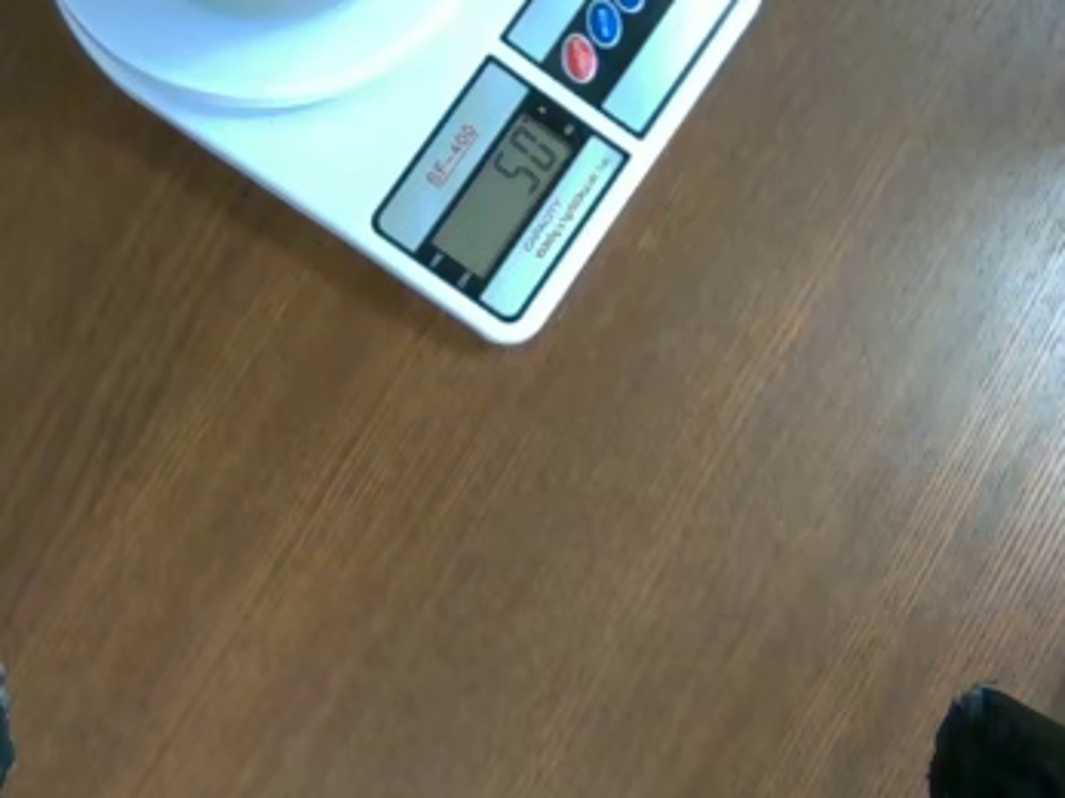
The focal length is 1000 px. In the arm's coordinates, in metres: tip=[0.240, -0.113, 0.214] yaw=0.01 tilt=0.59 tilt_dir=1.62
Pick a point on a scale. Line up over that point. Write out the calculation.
Scale: at (455, 108)
Where the gripper would land: (502, 584)
Error right in the picture ≈ -0.016 m
Error up in the picture ≈ 0.148 m
Picture right, in the arm's axes = (cos(yaw), sin(yaw)) = (cos(0.01), sin(0.01)) = (1.000, 0.010)
Picture up, in the arm's axes = (-sin(yaw), cos(yaw)) = (-0.010, 1.000)
Move = error right * picture right + error up * picture up = -0.016 * (1.000, 0.010) + 0.148 * (-0.010, 1.000) = (-0.017, 0.148) m
Goal = tip + move = (0.240, -0.113) + (-0.017, 0.148) = (0.223, 0.035) m
Distance to move = sqrt((-0.017)^2 + 0.148^2) = 0.149 m
Lined up before moving (within 0.02 m)? 0.149 >= 0.02, so no
